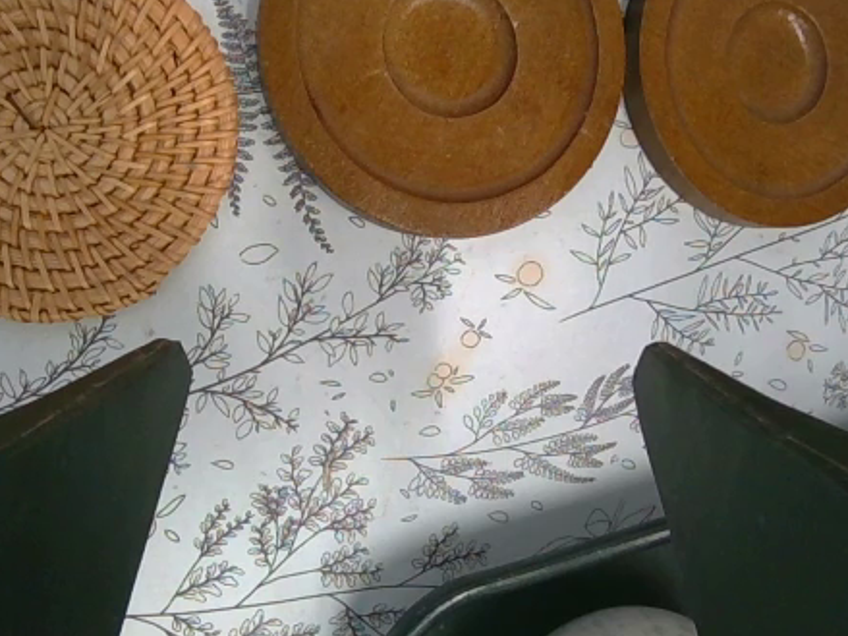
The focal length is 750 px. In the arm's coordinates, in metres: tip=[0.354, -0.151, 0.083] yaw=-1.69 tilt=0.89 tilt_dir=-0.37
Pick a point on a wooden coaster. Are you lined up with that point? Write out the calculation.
Wooden coaster: pixel (443, 39)
Going straight down, the gripper lands at: (339, 321)
Error right in the picture ≈ 0.028 m
Error up in the picture ≈ 0.082 m
Picture right, in the arm's axes = (cos(yaw), sin(yaw)) = (cos(-1.69), sin(-1.69)) = (-0.119, -0.993)
Picture up, in the arm's axes = (-sin(yaw), cos(yaw)) = (0.993, -0.119)
Move = error right × picture right + error up × picture up = 0.028 × (-0.119, -0.993) + 0.082 × (0.993, -0.119) = (0.078, -0.038) m
New position = tip + move = (0.354, -0.151) + (0.078, -0.038) = (0.432, -0.189) m
Distance to move = √(0.078² + (-0.038)²) = 0.087 m
Lined up (within 0.02 m)? 0.087 ≥ 0.02, so no
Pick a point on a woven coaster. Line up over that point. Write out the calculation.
Woven coaster: pixel (26, 107)
Going straight down, the gripper lands at: (339, 321)
Error right in the picture ≈ -0.081 m
Error up in the picture ≈ 0.057 m
Picture right, in the arm's axes = (cos(yaw), sin(yaw)) = (cos(-1.69), sin(-1.69)) = (-0.119, -0.993)
Picture up, in the arm's axes = (-sin(yaw), cos(yaw)) = (0.993, -0.119)
Move = error right × picture right + error up × picture up = -0.081 × (-0.119, -0.993) + 0.057 × (0.993, -0.119) = (0.066, 0.074) m
New position = tip + move = (0.354, -0.151) + (0.066, 0.074) = (0.420, -0.077) m
Distance to move = √(0.066² + 0.074²) = 0.099 m
Already lined up (within 0.02 m)? 0.099 ≥ 0.02, so no
